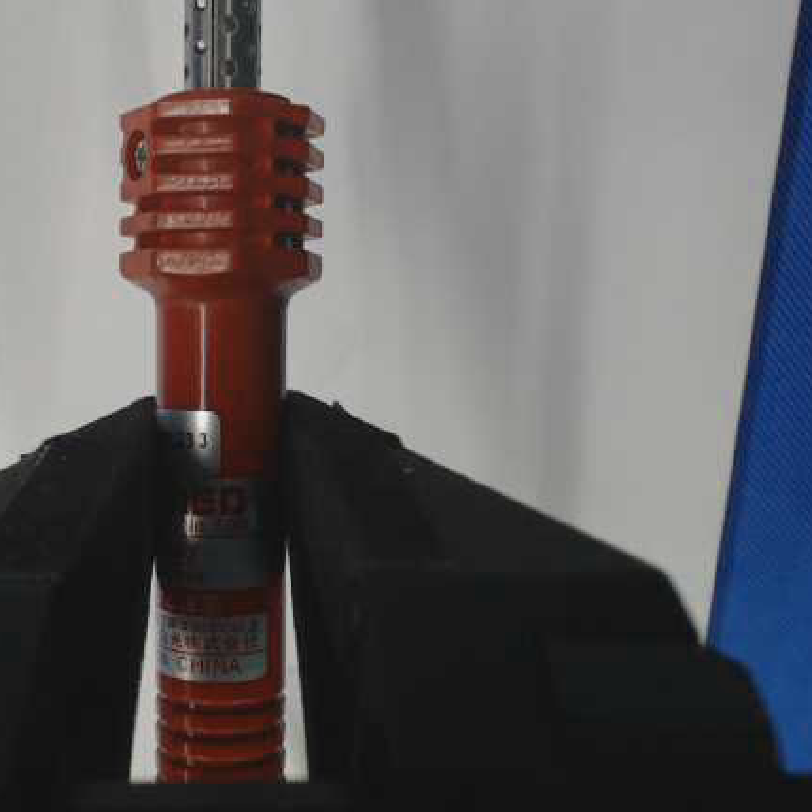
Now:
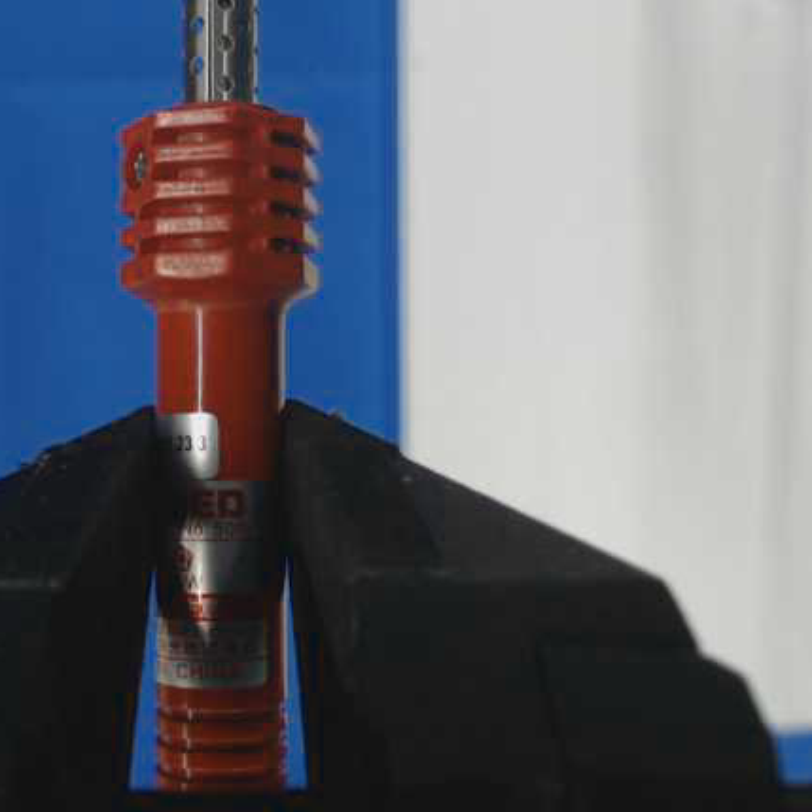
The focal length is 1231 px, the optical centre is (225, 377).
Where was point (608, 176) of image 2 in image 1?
out of view
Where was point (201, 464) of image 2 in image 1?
moved
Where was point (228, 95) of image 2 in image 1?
moved
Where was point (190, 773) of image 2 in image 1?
moved
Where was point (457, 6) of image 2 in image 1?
out of view
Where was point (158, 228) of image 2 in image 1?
moved
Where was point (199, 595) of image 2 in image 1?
moved
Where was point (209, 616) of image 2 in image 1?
moved
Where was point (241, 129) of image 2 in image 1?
moved
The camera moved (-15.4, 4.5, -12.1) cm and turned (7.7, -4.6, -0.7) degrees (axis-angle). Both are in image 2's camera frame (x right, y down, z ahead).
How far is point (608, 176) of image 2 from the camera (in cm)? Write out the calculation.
Match in image 1: out of view, so can't triangulate
Depth by eye ≈ 34.5 cm
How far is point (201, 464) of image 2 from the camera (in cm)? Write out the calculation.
Match in image 1: it moved, so can't triangulate
Depth by eye ≈ 15.0 cm
